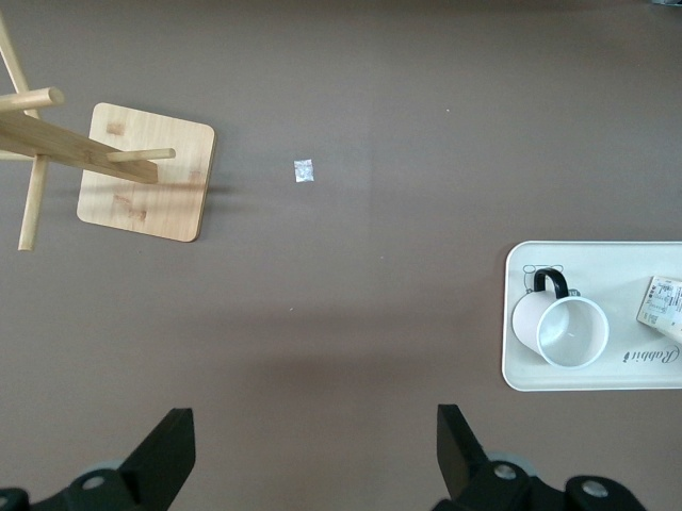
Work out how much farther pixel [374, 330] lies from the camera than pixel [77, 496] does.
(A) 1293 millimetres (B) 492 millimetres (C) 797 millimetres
(B) 492 millimetres
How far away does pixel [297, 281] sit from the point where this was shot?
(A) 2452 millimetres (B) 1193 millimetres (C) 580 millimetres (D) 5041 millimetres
(C) 580 millimetres
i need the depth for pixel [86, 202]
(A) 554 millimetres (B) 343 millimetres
(A) 554 millimetres
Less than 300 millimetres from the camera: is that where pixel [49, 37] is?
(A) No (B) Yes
(A) No
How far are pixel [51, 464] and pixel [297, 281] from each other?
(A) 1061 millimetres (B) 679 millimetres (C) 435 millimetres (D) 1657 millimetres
(C) 435 millimetres
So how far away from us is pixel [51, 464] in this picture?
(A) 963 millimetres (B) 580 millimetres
(B) 580 millimetres
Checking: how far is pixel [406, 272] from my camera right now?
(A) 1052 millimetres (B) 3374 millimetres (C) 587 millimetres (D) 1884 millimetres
(C) 587 millimetres
